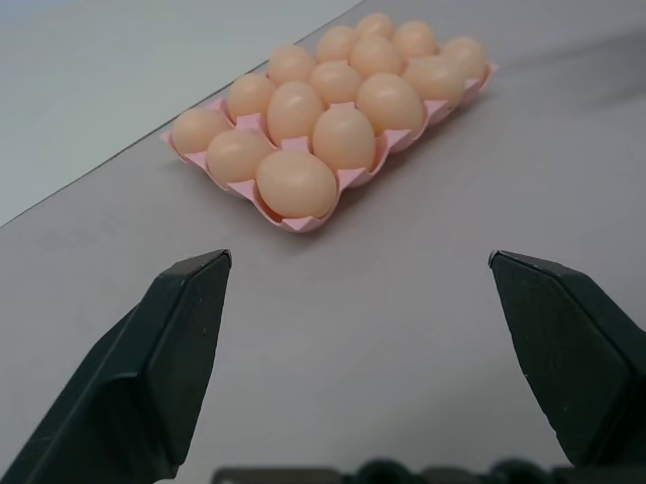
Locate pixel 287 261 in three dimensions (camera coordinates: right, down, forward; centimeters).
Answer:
(-2.0, 1.0, 22.5)

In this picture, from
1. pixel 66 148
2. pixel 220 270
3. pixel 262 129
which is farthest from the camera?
pixel 66 148

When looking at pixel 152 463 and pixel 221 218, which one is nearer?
pixel 152 463

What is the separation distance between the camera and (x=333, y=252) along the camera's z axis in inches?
8.93

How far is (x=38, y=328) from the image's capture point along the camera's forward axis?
0.674ft

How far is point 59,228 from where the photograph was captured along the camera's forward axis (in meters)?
0.253

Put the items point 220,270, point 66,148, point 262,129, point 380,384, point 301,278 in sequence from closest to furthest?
point 220,270 < point 380,384 < point 301,278 < point 262,129 < point 66,148

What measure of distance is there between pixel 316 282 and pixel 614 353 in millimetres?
159

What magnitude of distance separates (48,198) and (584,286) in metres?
0.315

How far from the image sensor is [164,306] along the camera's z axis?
68 mm

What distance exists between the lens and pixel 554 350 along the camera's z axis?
0.251 feet

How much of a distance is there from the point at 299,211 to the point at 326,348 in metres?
0.075

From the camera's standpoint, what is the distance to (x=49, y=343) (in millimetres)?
200

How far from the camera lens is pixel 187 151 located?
0.822ft

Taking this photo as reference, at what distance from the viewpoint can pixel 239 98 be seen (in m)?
0.268

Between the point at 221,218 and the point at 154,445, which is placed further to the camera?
the point at 221,218

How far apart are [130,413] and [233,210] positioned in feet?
0.668

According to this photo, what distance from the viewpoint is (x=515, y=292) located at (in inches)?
3.63

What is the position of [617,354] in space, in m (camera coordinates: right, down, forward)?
(0.046, 0.017, 0.061)

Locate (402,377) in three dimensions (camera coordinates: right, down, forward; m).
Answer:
(0.035, 0.059, 0.174)

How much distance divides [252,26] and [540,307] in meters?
0.473

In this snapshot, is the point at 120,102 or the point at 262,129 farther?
the point at 120,102

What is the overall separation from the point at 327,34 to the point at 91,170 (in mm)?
211
